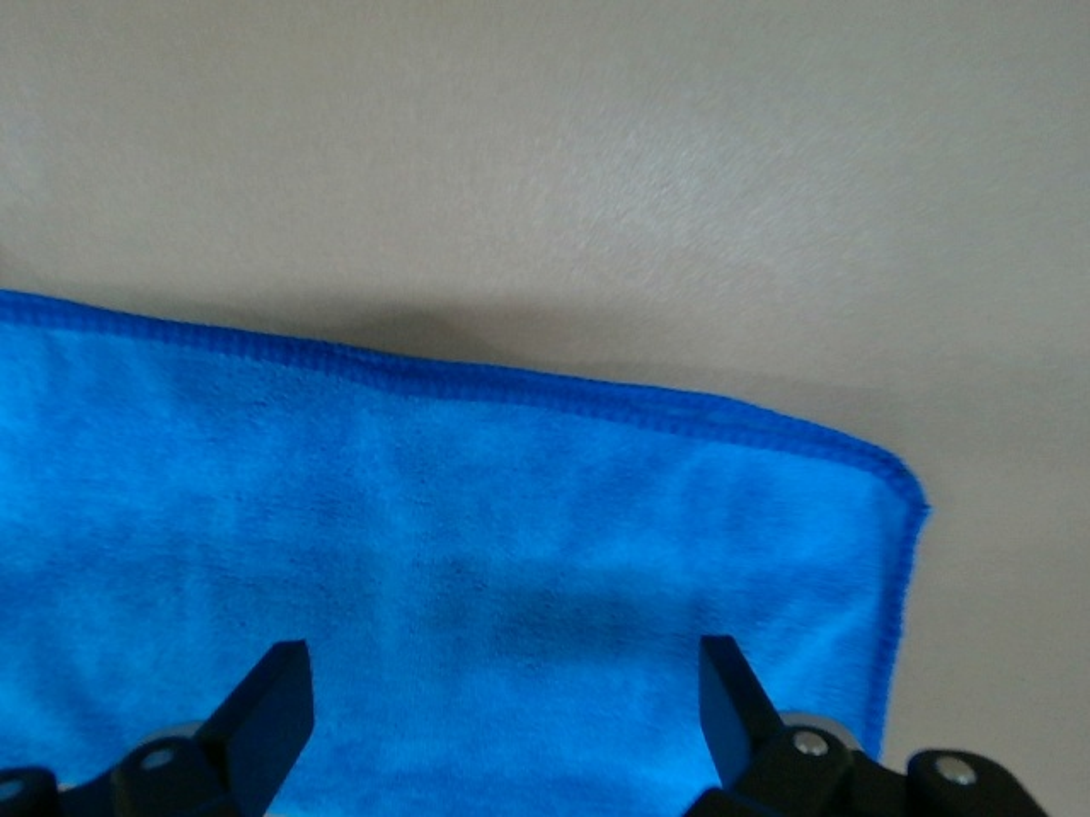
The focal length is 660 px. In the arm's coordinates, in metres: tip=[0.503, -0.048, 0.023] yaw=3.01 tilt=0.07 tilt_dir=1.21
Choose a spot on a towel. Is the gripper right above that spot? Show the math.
Towel: at (501, 552)
Going straight down, the gripper lands at: (512, 603)
Error right in the picture ~ -0.002 m
Error up in the picture ~ 0.016 m
Picture right, in the arm's axes = (cos(yaw), sin(yaw)) = (cos(3.01), sin(3.01)) = (-0.991, 0.131)
Picture up, in the arm's axes = (-sin(yaw), cos(yaw)) = (-0.131, -0.991)
Move = error right * picture right + error up * picture up = -0.002 * (-0.991, 0.131) + 0.016 * (-0.131, -0.991) = (0.000, -0.016) m
New position = tip + move = (0.503, -0.048) + (0.000, -0.016) = (0.503, -0.064) m
Distance to move = sqrt(0.000**2 + (-0.016)**2) = 0.016 m
Lined up (within 0.02 m)? 0.016 < 0.02, so yes
